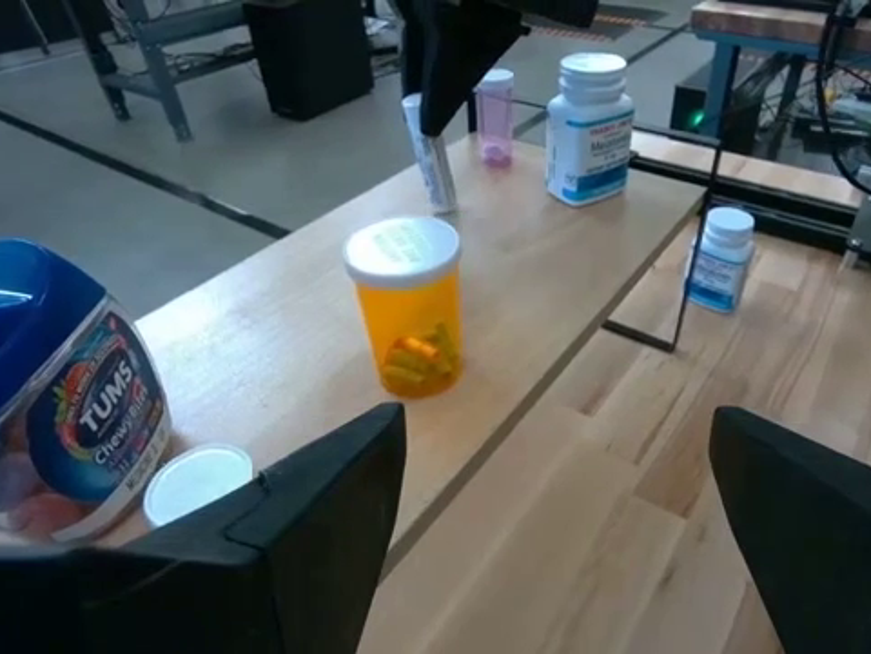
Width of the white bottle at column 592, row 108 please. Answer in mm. 50
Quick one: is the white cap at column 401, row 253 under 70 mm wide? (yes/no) Yes.
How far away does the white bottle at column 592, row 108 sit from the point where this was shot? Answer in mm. 341
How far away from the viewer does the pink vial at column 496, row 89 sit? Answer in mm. 401
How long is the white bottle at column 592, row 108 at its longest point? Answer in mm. 87
